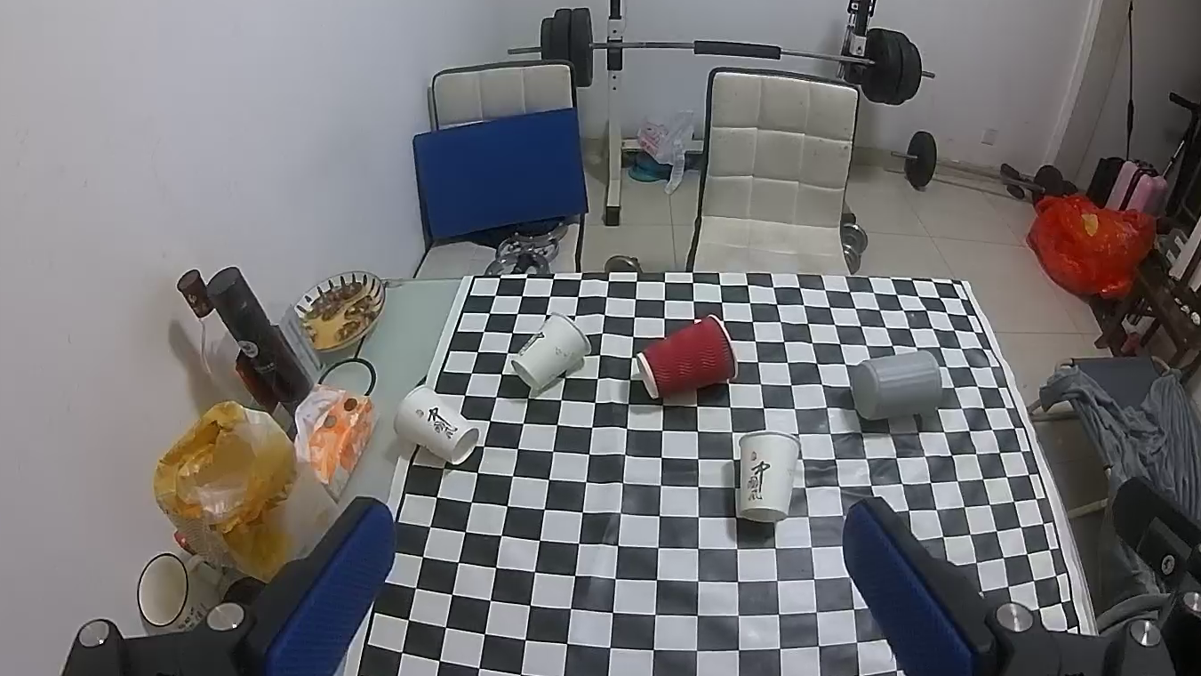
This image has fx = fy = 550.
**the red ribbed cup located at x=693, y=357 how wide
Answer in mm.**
Approximately 76 mm

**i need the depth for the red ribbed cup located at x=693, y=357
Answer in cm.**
Approximately 68.2 cm

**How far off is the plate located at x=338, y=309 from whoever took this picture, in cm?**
Approximately 84.1 cm

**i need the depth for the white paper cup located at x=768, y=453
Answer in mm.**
Approximately 587 mm

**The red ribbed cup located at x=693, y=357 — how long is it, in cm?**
Approximately 12.3 cm

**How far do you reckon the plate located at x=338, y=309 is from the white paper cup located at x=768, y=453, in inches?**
Approximately 28.0 in

